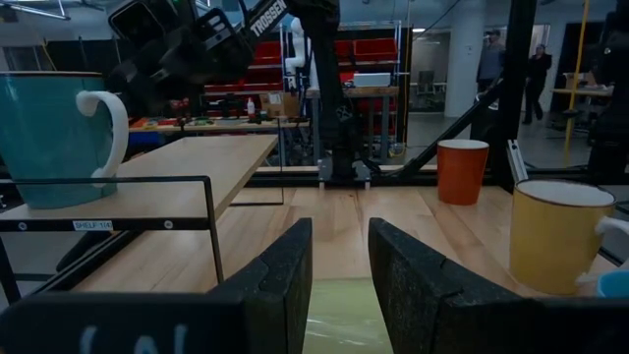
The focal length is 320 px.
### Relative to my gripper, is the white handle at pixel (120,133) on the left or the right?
left

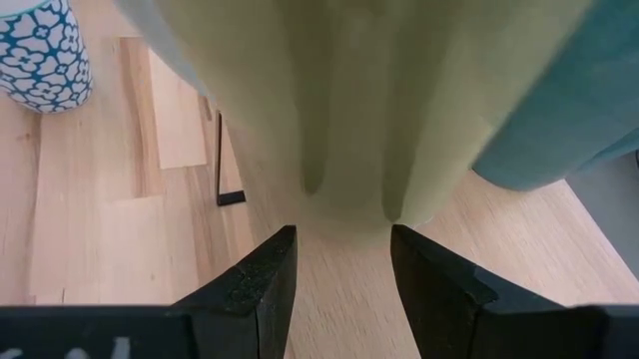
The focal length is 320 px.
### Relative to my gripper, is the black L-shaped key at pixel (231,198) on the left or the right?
left

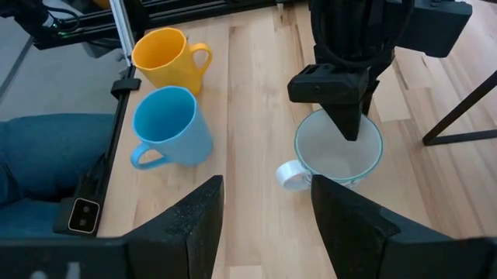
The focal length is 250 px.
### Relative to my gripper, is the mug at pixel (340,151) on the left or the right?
right

